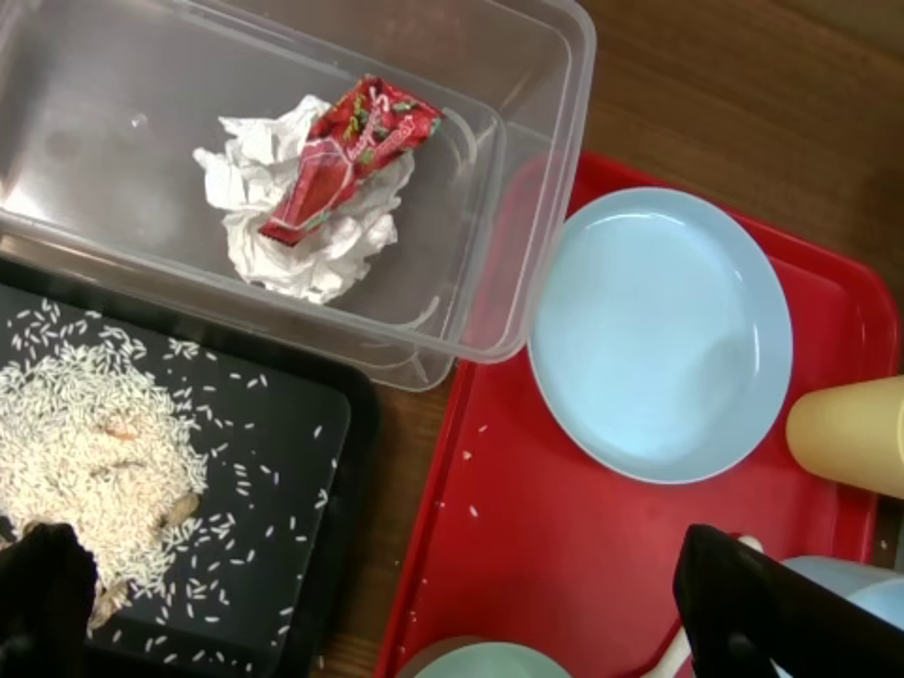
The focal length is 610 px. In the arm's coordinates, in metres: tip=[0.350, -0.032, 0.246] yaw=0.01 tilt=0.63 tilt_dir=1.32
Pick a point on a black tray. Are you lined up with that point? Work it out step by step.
Black tray: at (300, 509)
Spot straight below the gripper: (297, 468)
Gap right in the picture ≈ 0.002 m
Gap up in the picture ≈ -0.023 m
Picture right, in the arm's axes = (cos(yaw), sin(yaw)) = (cos(0.01), sin(0.01)) = (1.000, 0.010)
Picture up, in the arm's axes = (-sin(yaw), cos(yaw)) = (-0.010, 1.000)
Move = gap right × picture right + gap up × picture up = 0.002 × (1.000, 0.010) + (-0.023) × (-0.010, 1.000) = (0.002, -0.023) m
New position = tip + move = (0.350, -0.032) + (0.002, -0.023) = (0.352, -0.055) m
Length of the move = √(0.002² + (-0.023)²) = 0.023 m
Lined up (within 0.02 m)? 0.023 ≥ 0.02, so no
